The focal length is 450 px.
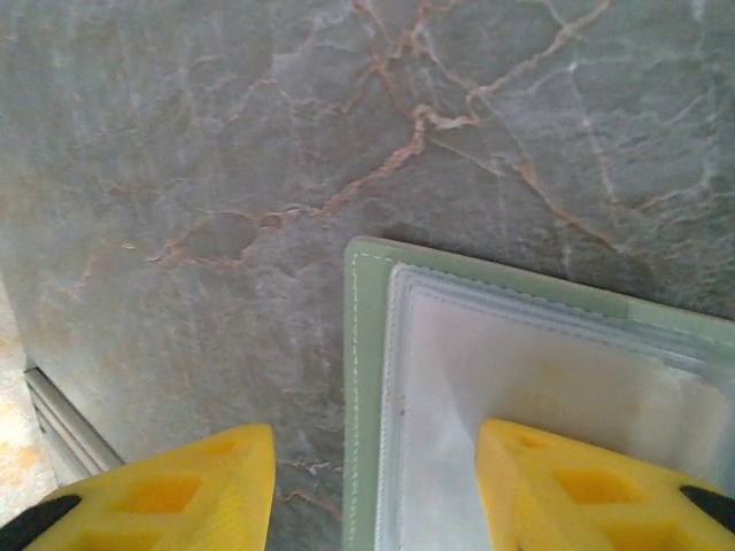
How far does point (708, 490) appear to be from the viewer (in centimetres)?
6.3

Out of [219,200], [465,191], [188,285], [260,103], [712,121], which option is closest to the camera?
[712,121]

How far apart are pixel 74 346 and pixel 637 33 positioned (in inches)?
14.26

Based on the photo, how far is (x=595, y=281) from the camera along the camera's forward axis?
0.08 metres

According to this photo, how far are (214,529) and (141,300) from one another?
17.3 cm

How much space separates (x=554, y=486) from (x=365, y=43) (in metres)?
0.09

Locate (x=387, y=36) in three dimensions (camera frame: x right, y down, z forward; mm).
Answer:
(3, -48, 90)

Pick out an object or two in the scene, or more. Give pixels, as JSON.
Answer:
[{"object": "clear sleeve", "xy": [517, 380]}]

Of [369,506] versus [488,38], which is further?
[369,506]

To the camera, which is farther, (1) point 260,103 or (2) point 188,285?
(2) point 188,285

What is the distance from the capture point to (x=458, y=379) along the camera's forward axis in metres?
0.10

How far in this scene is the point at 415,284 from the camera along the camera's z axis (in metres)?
0.10

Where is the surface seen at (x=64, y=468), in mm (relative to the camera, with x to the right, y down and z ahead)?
(-317, 204, 459)

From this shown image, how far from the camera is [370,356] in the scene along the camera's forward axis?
4.46 inches

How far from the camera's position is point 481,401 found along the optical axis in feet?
0.31

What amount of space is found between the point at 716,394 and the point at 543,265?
0.03 metres

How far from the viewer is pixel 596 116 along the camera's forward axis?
2.78 inches

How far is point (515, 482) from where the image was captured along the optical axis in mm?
70
